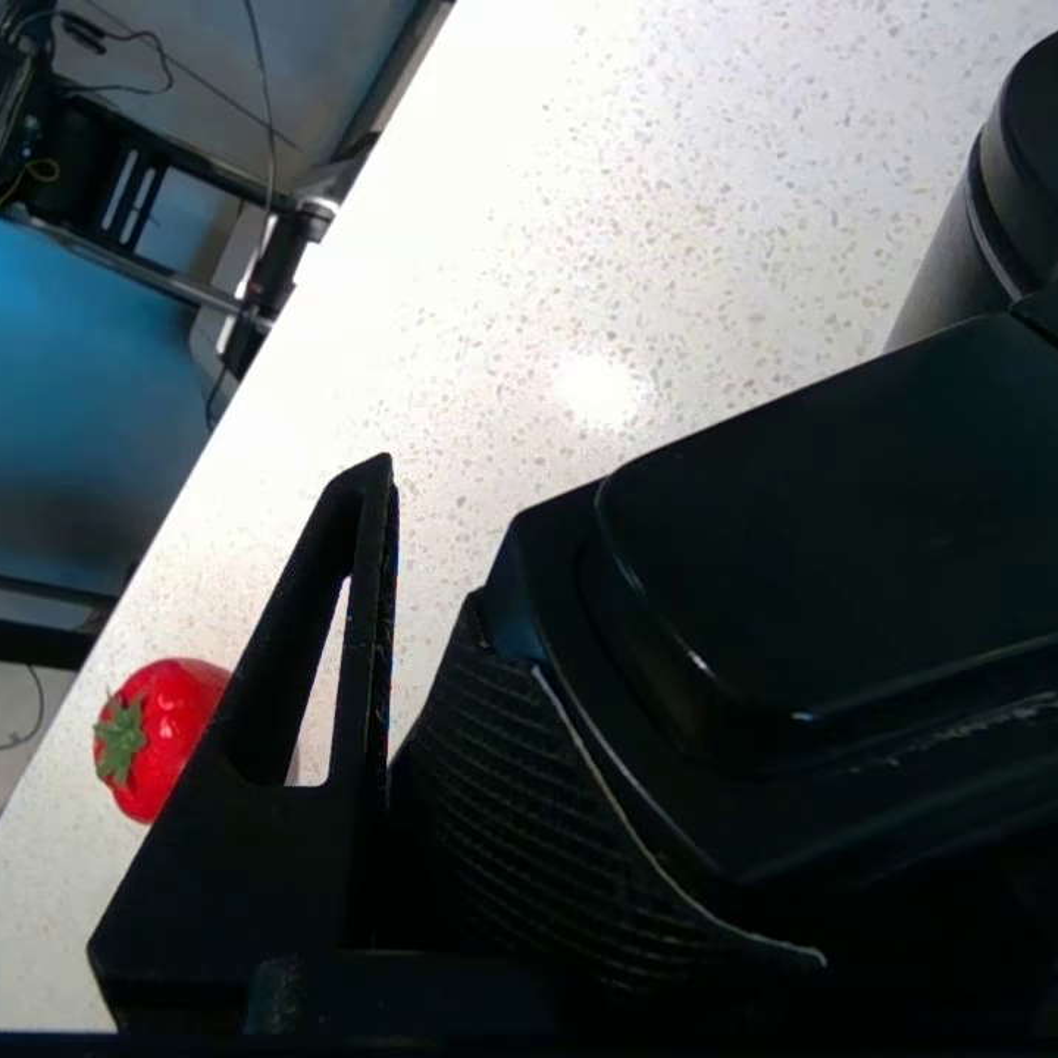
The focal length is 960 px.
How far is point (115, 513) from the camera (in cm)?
191.3
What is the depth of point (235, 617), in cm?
49.6
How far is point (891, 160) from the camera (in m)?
0.339
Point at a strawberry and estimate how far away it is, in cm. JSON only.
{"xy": [152, 735], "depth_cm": 41.8}
